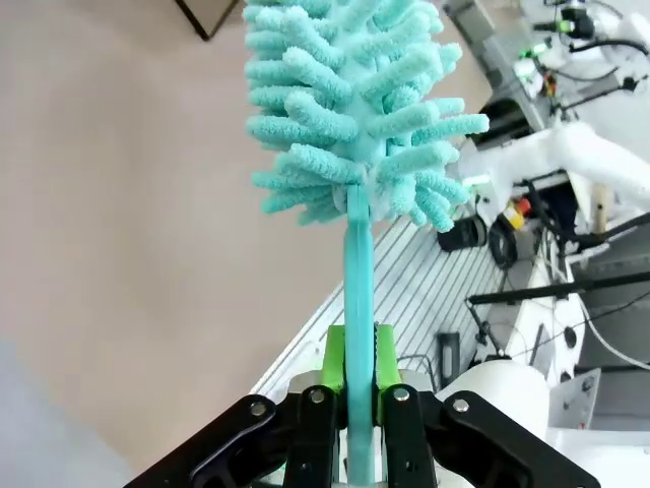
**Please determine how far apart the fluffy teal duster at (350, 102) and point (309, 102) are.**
roughly 17mm

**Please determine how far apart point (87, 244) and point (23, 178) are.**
roughly 102mm

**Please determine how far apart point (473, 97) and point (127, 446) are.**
roughly 1020mm

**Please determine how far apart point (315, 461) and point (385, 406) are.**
roughly 28mm

